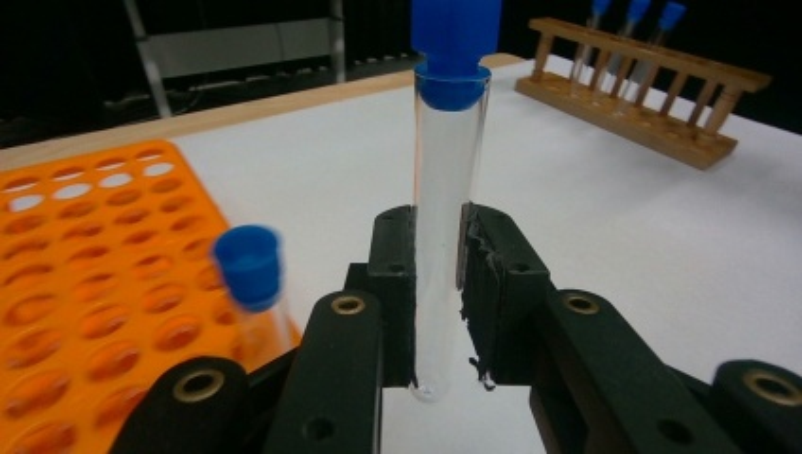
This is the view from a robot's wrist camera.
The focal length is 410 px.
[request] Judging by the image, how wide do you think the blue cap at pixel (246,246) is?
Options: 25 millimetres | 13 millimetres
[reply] 13 millimetres
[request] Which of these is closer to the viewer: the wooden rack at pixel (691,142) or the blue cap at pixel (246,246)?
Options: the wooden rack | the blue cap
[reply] the blue cap
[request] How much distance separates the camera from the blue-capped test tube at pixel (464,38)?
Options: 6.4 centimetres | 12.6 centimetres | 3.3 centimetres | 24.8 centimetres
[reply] 6.4 centimetres
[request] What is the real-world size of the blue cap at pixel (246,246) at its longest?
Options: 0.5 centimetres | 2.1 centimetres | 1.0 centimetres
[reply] 2.1 centimetres
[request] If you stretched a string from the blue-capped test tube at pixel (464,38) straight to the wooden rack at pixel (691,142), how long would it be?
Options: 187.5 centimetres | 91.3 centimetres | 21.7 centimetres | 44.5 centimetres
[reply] 44.5 centimetres
